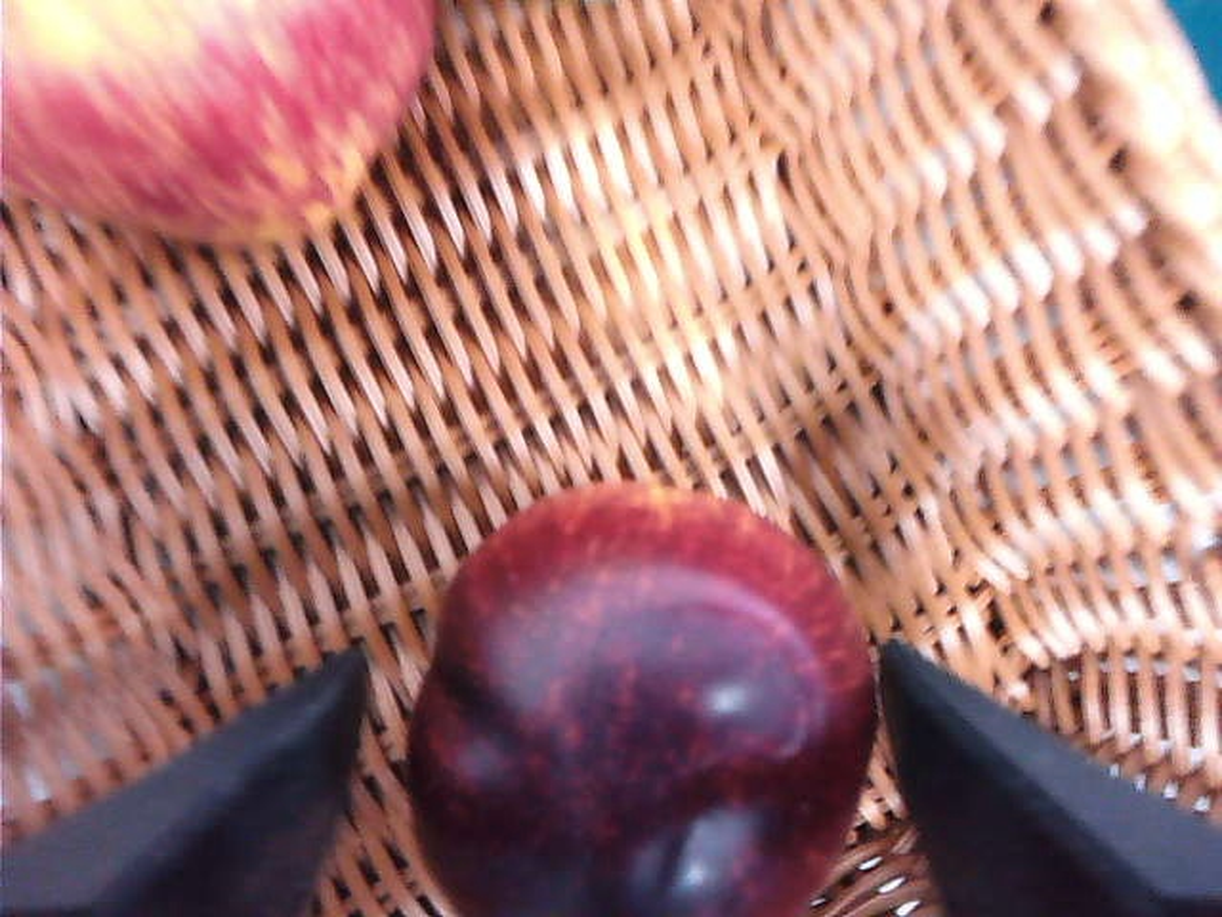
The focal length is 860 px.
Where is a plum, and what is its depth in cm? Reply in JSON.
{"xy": [644, 703], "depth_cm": 9.0}
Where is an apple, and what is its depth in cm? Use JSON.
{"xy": [201, 107], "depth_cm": 10.0}
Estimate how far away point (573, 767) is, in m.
0.090
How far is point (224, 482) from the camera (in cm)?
15.0
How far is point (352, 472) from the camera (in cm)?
15.1
